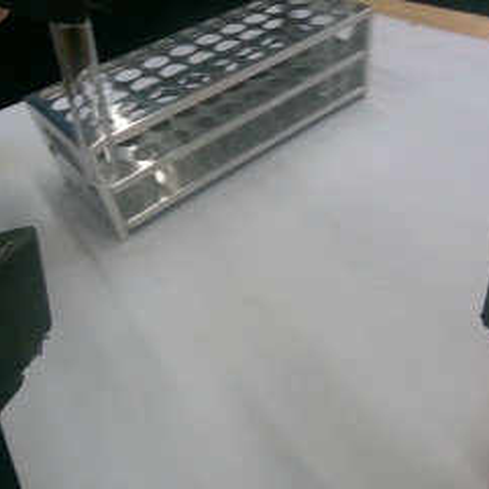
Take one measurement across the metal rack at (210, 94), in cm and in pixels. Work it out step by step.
Real size ≈ 11.2 cm
Opposite edges: (184, 30), (248, 158)
Size in pixels = √((248 − 184)² + (158 − 30)²) = 143 px
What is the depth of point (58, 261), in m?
0.288
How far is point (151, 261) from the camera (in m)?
0.276
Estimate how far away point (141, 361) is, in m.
0.226
